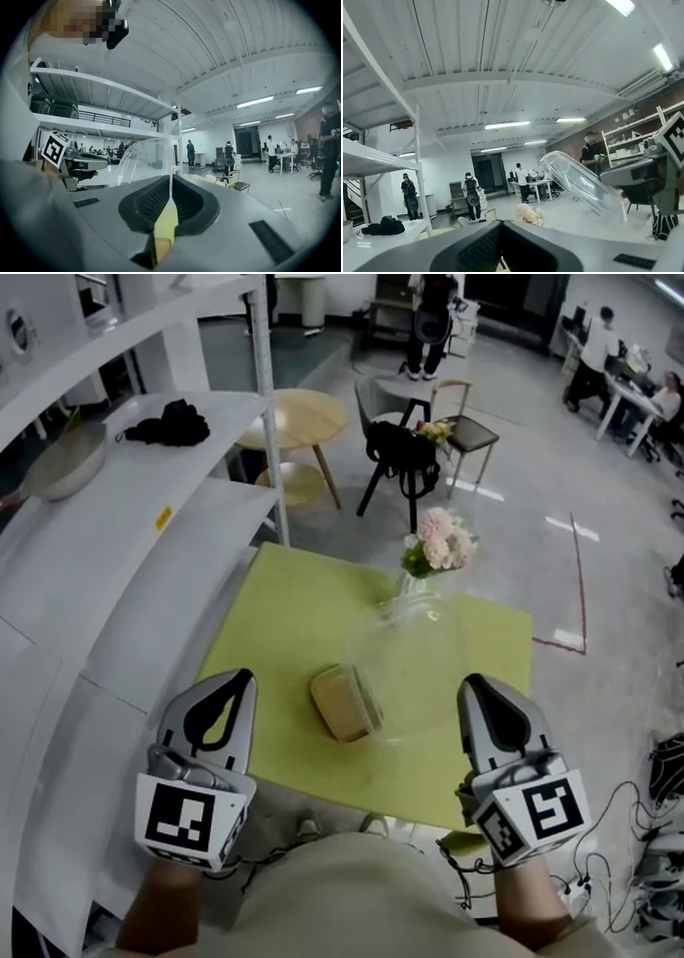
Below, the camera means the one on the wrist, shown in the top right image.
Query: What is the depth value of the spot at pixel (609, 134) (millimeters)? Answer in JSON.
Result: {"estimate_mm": 4055}
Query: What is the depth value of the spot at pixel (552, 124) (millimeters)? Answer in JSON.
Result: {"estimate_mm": 4536}
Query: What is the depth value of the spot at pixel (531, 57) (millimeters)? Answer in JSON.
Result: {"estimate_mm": 1941}
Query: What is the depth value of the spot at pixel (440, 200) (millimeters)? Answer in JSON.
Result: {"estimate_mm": 3504}
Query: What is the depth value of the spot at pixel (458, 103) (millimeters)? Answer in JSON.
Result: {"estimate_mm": 2537}
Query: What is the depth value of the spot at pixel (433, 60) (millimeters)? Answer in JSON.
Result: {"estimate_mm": 1447}
